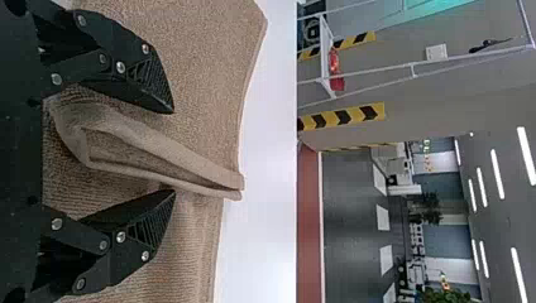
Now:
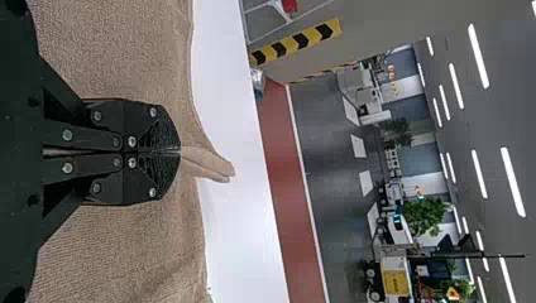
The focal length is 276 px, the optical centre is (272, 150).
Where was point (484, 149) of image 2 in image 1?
[528, 251]
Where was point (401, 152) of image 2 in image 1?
[427, 229]
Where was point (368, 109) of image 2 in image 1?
[398, 179]
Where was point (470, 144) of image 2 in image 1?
[510, 241]
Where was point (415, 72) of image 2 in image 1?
[451, 148]
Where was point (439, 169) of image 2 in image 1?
[469, 257]
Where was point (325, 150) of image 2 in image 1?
[348, 221]
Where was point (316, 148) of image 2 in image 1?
[339, 218]
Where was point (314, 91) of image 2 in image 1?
[345, 157]
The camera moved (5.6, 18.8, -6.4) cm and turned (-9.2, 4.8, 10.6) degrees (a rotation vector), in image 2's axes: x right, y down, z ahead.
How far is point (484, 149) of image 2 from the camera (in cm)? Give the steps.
In image 1: (528, 251)
Lens distortion: small
Without the rotation = (528, 251) rotated by (9.2, -4.8, -10.6) degrees = (490, 157)
Disparity in y = 157 - 149 = 8 px, too small to triangulate
Depth ≈ 611.4 cm
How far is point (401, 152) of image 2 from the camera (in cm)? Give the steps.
In image 1: (427, 229)
Lens distortion: small
Without the rotation = (427, 229) rotated by (9.2, -4.8, -10.6) degrees = (402, 155)
Disparity in y = 155 - 152 = 3 px, too small to triangulate
Depth ≈ 1352.6 cm
